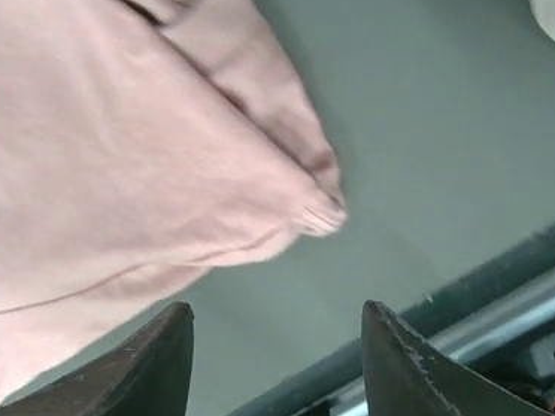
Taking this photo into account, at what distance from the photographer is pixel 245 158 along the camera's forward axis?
23.2 cm

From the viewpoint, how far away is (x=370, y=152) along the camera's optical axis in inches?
10.03

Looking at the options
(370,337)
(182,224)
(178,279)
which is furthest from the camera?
(178,279)

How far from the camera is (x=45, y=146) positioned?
0.254 metres

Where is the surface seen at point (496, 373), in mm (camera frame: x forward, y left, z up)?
(301, -115, -87)

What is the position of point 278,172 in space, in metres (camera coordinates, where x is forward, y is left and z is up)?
(0.231, 0.000, 0.014)

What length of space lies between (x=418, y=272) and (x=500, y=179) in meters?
0.059

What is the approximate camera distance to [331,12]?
0.228 metres

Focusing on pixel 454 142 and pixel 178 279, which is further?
pixel 178 279

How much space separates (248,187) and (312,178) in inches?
1.02

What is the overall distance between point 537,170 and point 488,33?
67mm

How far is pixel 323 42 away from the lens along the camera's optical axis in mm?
233

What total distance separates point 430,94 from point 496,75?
0.027 metres

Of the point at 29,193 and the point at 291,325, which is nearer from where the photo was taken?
the point at 29,193

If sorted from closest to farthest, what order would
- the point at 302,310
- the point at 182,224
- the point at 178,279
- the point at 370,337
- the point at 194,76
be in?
the point at 370,337 < the point at 194,76 < the point at 182,224 < the point at 178,279 < the point at 302,310

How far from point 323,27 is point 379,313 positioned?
13.7 centimetres

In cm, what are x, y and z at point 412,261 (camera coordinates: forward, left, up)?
(28.1, -6.5, -2.6)

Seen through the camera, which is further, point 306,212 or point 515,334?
point 515,334

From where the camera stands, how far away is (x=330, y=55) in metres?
0.236

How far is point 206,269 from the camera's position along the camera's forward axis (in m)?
0.273

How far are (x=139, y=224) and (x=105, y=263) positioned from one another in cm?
3.1

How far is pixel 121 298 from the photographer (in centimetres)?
28.0

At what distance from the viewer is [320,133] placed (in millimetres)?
242
